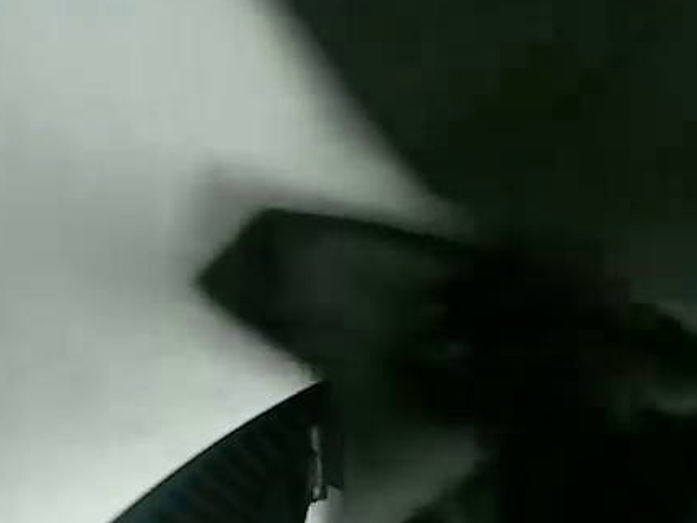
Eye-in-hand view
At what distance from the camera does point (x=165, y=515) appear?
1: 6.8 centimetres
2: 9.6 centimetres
2
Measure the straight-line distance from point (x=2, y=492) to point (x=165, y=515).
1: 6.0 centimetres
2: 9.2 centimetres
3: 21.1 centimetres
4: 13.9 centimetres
1
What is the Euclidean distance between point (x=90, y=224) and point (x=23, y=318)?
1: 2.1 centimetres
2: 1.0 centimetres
1
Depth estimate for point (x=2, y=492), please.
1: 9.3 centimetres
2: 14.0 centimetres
2
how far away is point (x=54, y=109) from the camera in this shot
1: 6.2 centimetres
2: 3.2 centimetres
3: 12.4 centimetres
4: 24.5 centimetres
3
